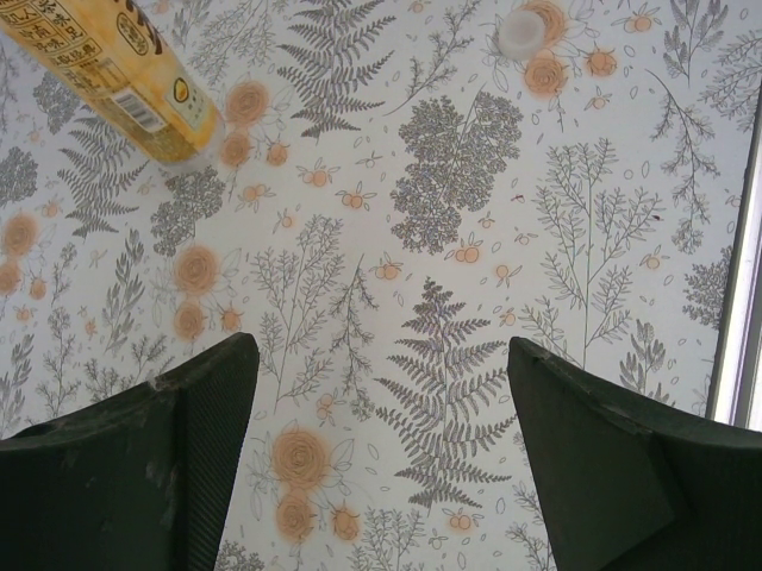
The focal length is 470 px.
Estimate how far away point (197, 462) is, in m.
0.101
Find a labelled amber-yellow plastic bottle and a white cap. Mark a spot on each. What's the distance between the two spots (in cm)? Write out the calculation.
Labelled amber-yellow plastic bottle: at (99, 44), depth ≈ 23.8 cm
White cap: at (522, 29), depth ≈ 34.5 cm
Gap across the image ≈ 26.0 cm
Depth gap = 34.5 - 23.8 = 10.7 cm
Distance = √(gap across the image² + depth gap²) = √(26.0² + 10.7²) = 28.1 cm
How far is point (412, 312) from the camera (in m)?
0.338
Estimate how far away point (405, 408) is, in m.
0.331
